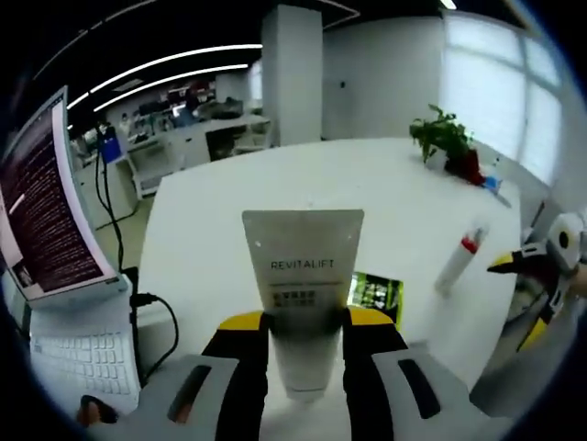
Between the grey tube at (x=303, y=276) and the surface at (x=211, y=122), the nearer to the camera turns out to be the grey tube at (x=303, y=276).
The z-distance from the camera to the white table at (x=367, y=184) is 0.672m.
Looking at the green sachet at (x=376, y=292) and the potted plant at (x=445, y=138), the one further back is the potted plant.
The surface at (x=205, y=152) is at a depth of 1.961m.
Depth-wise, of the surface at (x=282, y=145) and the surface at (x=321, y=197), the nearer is the surface at (x=321, y=197).
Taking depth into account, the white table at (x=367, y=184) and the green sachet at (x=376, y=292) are 0.453m apart.
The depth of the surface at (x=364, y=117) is 2.754m.
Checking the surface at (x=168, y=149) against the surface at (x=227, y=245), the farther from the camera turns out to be the surface at (x=168, y=149).
